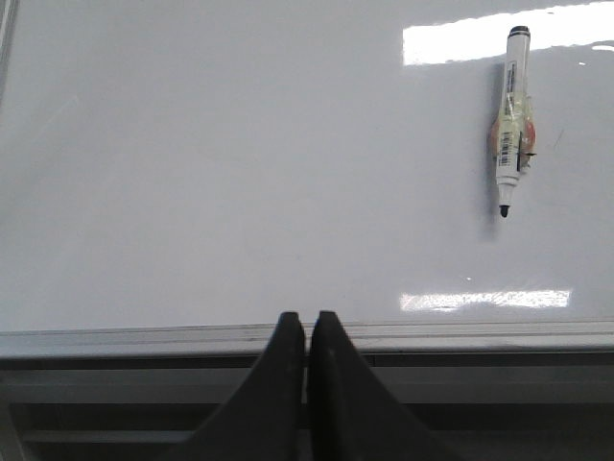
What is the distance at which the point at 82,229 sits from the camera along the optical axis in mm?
362

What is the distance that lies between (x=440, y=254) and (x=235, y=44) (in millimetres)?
233

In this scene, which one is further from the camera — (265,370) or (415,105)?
(415,105)

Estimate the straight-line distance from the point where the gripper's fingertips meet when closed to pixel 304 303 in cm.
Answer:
21.6

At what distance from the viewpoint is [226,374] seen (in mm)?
339

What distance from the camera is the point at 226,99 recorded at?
37.7 cm

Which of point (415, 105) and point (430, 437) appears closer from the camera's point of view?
point (430, 437)

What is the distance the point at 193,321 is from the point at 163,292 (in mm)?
31

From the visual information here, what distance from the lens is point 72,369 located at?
34.7cm

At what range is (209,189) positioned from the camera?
35.9 cm

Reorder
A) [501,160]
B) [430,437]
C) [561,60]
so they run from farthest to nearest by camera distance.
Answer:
[561,60] → [501,160] → [430,437]

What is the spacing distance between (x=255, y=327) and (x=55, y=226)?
0.175 metres

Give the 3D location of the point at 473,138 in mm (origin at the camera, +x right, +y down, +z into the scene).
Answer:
(121, -53, 346)

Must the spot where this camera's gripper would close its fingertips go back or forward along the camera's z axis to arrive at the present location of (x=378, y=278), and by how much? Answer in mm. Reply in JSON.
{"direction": "forward", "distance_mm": 213}

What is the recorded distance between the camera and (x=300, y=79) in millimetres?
374

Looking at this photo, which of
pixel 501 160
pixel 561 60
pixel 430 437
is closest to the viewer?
pixel 430 437

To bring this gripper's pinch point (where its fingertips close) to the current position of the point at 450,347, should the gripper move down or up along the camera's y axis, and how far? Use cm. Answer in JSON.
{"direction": "down", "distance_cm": 5.5}

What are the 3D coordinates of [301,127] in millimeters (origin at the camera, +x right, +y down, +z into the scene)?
(-5, -65, 364)

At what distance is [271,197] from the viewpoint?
0.352m

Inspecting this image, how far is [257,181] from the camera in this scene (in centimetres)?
35.7

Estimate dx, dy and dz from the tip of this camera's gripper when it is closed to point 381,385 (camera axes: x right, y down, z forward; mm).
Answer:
(13, -4, -36)

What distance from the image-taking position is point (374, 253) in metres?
0.334

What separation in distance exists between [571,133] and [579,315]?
12.7 cm

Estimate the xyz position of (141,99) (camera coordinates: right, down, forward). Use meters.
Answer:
(-0.135, -0.091, 0.386)

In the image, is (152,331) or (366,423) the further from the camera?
(152,331)

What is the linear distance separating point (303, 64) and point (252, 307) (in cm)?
19.3

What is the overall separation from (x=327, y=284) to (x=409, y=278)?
0.186 ft
